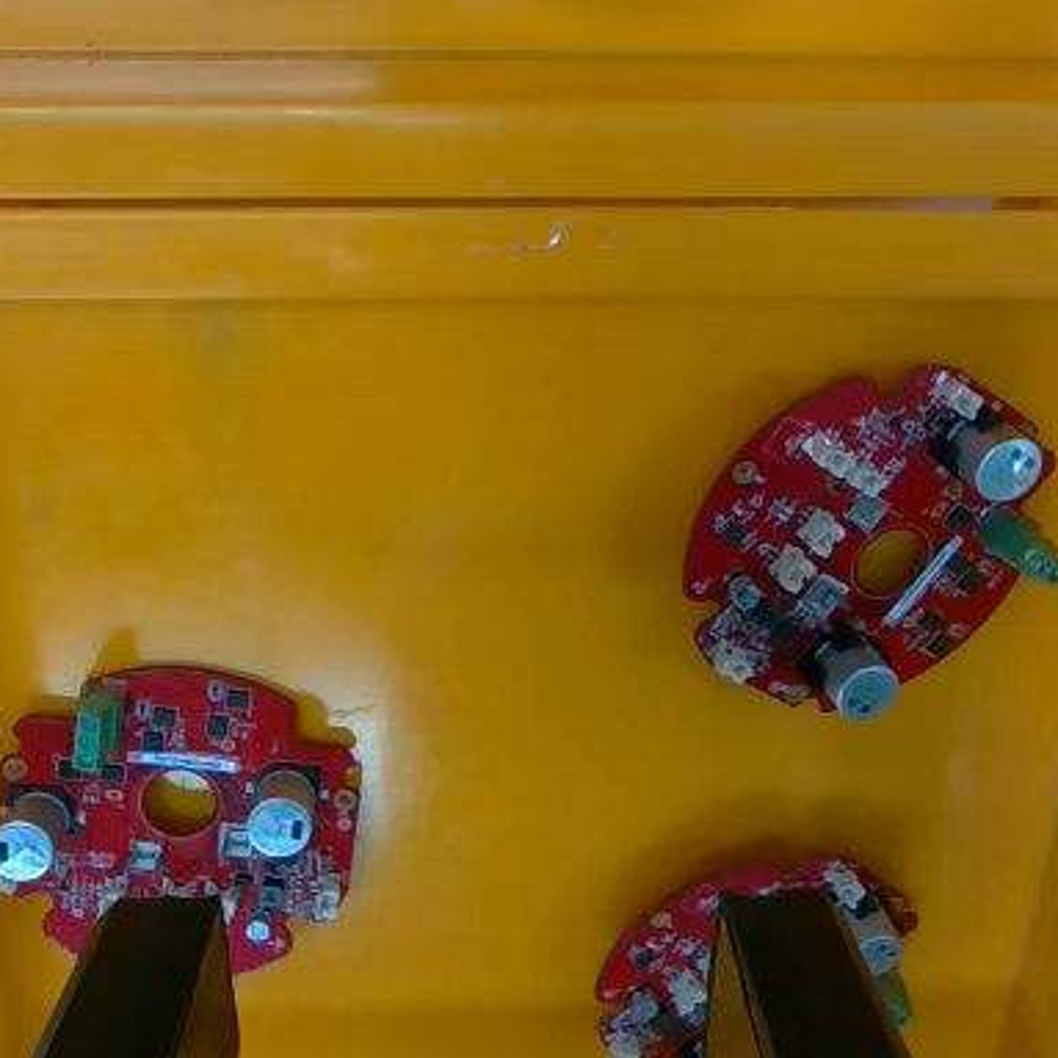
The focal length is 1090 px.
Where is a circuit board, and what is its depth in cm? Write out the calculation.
Pixel: (117, 824)
Edges: (0, 792), (355, 839)
Apparent size = sqrt((355 - 0)**2 + (839 - 792)**2) = 358 px
Real size ~ 9.2 cm
Depth = focal length * real size / apparent size = 1090 * 9.2 / 358 = 28.0 cm
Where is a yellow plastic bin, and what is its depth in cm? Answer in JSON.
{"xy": [424, 327], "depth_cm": 24.5}
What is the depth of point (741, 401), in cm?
25.4
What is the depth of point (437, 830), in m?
0.29
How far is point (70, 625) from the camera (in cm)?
26.9
